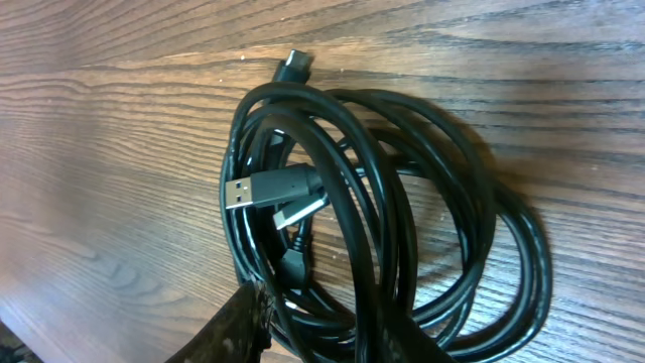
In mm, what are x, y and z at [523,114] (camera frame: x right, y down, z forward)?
(67, -21, 106)

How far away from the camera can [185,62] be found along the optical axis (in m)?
0.181

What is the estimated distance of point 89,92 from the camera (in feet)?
0.792

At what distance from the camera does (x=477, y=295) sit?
0.128 metres

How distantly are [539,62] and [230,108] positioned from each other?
13.6 centimetres

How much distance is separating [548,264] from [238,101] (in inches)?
5.88

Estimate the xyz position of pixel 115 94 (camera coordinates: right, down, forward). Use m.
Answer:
(-0.141, -0.059, 0.224)

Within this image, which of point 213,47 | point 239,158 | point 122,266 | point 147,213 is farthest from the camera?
point 122,266

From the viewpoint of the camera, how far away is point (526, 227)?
4.29 inches

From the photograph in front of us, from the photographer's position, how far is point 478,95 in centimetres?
11.1

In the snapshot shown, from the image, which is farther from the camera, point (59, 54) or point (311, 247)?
point (59, 54)

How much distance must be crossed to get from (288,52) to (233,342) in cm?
12.2

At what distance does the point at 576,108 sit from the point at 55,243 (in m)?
0.455

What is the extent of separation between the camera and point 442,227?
0.129 metres

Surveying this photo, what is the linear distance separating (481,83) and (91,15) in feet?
0.808

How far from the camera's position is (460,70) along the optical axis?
0.112 meters

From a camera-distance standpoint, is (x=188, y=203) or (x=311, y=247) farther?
(x=188, y=203)

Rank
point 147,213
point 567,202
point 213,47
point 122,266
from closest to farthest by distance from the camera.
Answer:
1. point 567,202
2. point 213,47
3. point 147,213
4. point 122,266

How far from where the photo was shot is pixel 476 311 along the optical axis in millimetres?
129

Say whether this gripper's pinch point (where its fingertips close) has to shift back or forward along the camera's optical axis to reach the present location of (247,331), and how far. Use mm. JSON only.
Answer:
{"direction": "back", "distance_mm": 26}

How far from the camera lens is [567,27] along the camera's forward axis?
95 mm

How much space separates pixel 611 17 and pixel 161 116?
8.37 inches

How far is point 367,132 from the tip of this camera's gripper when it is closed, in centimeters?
5.3

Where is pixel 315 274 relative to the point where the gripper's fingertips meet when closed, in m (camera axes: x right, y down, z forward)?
(-0.002, 0.014, 0.073)

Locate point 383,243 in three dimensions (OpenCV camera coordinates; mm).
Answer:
(20, 19, 101)

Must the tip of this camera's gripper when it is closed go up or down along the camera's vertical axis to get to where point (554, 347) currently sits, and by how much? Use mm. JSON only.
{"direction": "down", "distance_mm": 26}

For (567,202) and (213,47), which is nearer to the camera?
(567,202)
